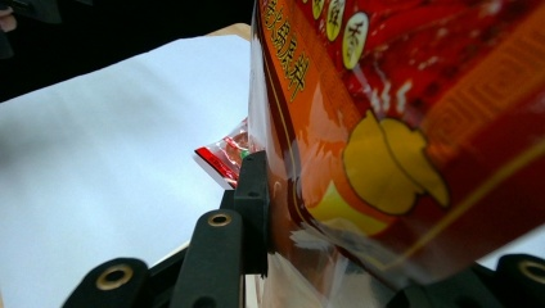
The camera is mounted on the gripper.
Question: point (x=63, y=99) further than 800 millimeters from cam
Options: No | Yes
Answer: No

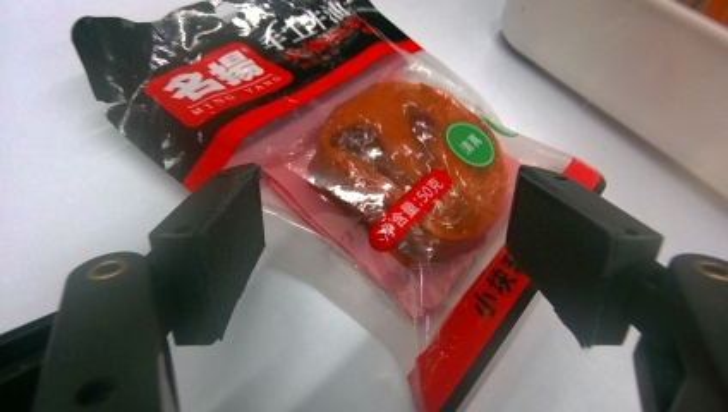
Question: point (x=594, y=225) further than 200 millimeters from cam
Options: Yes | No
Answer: No

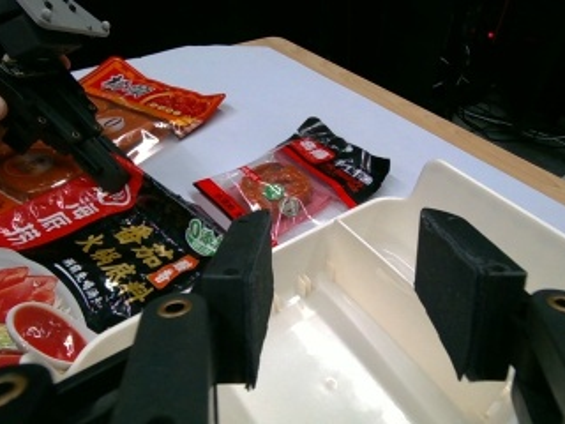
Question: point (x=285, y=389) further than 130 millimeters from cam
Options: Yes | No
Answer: Yes

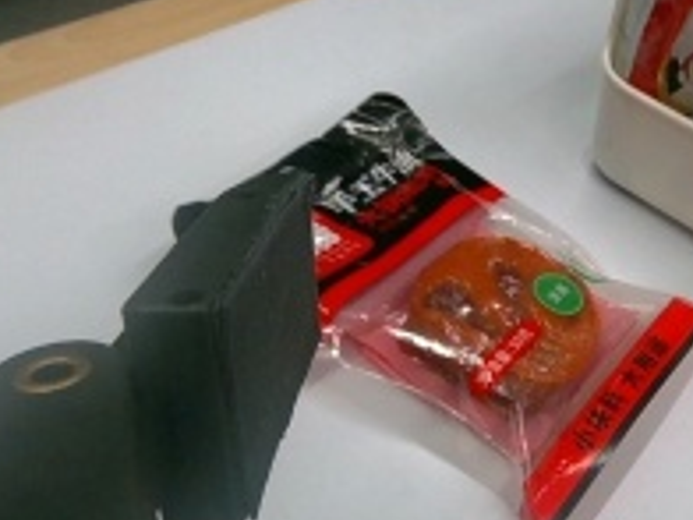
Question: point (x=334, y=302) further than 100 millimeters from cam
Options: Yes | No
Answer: Yes

